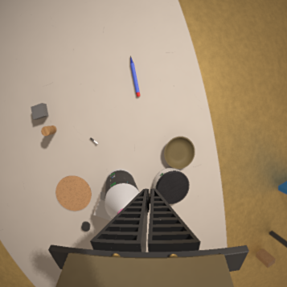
hand-frame displacement to the cap at (x=85, y=226) = Left: 173 mm / down: 213 mm / forward: 166 mm
left or right from the jaws to the can at (x=171, y=185) = Right
TCP aim correction toward the block at (x=39, y=111) = Left: 238 mm / up: 67 mm
